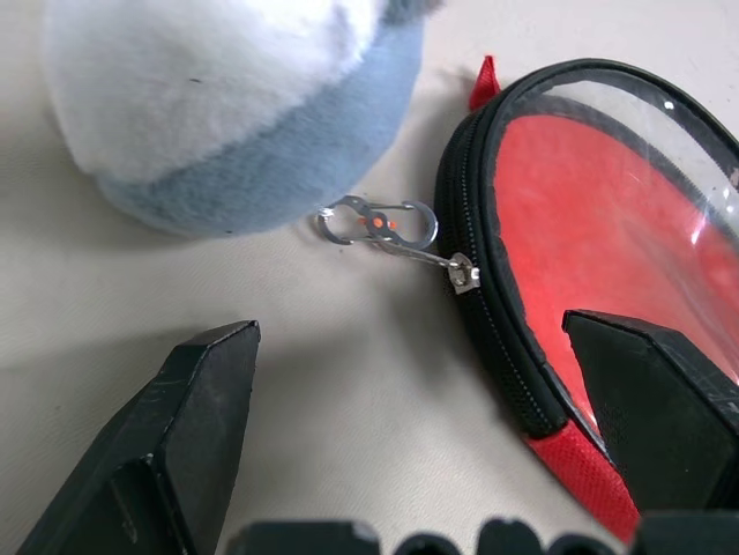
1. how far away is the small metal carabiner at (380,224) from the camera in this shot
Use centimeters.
~14 centimeters
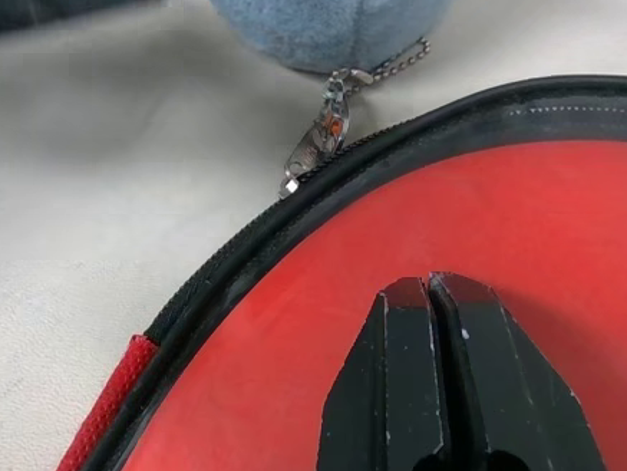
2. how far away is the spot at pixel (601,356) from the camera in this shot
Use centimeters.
~9 centimeters
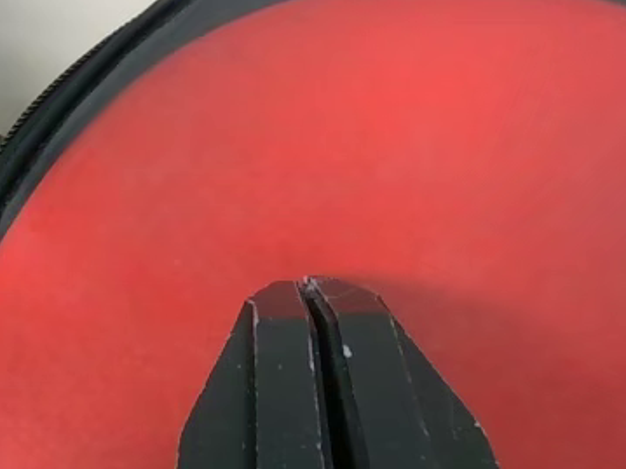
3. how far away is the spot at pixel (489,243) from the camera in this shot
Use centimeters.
~11 centimeters
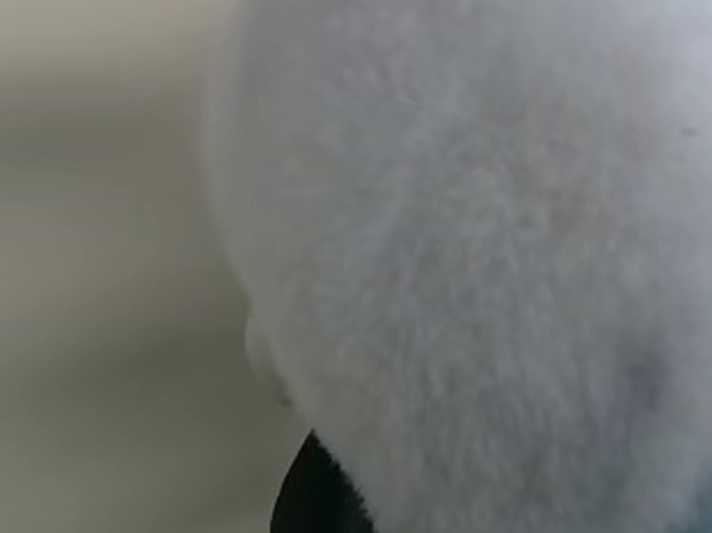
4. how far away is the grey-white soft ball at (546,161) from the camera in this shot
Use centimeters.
~6 centimeters
